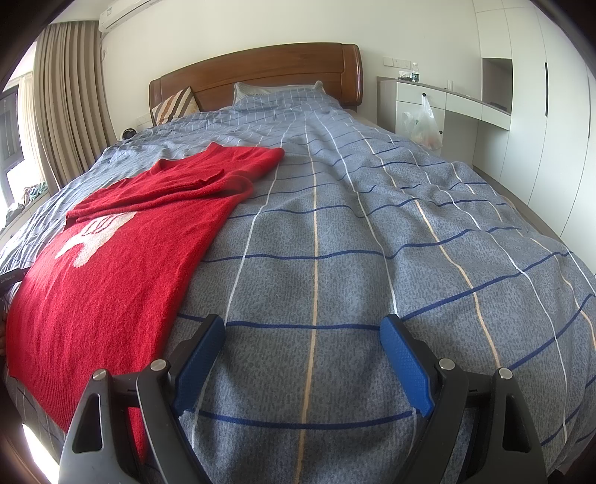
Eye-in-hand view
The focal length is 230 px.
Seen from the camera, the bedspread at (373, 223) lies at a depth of 176 mm.
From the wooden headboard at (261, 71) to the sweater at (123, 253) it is 1823 mm.
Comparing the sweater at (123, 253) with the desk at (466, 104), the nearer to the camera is the sweater.
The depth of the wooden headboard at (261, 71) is 1304 mm.
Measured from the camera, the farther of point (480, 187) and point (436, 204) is point (480, 187).
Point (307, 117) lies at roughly 801 mm from the camera.
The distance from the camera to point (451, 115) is 1508 mm.
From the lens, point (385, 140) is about 317 mm away.
